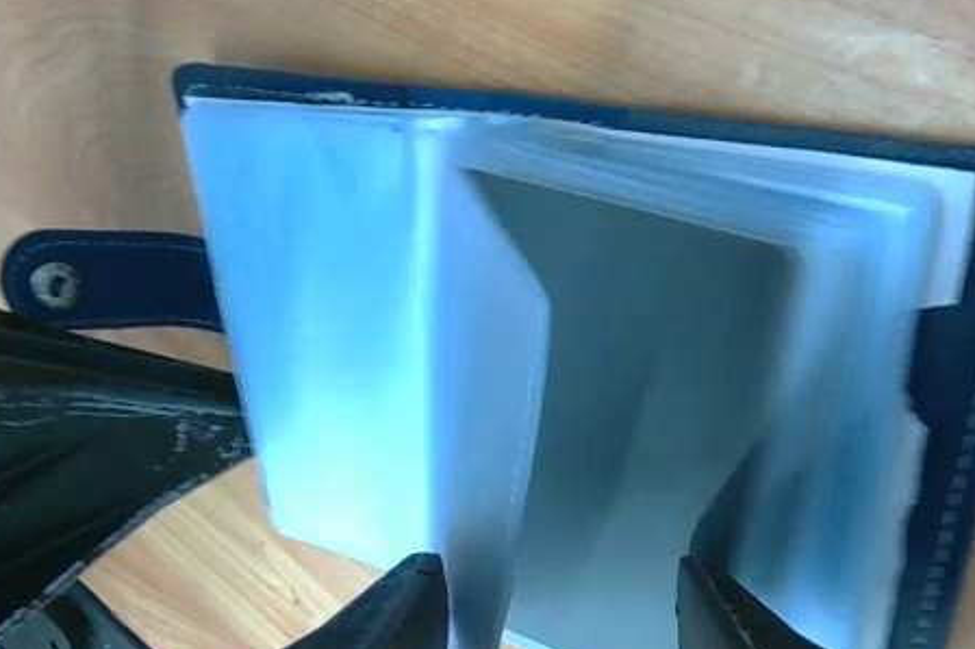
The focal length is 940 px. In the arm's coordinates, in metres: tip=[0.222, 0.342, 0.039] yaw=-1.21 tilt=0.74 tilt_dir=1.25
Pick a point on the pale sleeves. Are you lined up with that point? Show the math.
Pale sleeves: at (335, 320)
Going straight down, the gripper lands at: (601, 530)
Gap right in the image ≈ -0.057 m
Gap up in the image ≈ 0.031 m
Image right, in the arm's axes = (cos(yaw), sin(yaw)) = (cos(-1.21), sin(-1.21)) = (0.353, -0.936)
Image up, in the arm's axes = (-sin(yaw), cos(yaw)) = (0.936, 0.353)
Move = gap right · image right + gap up · image up = -0.057 · (0.353, -0.936) + 0.031 · (0.936, 0.353) = (0.009, 0.064) m
Goal = tip + move = (0.222, 0.342) + (0.009, 0.064) = (0.231, 0.406) m
Distance to move = √(0.009² + 0.064²) = 0.065 m
Lined up (within 0.02 m)? 0.065 ≥ 0.02, so no
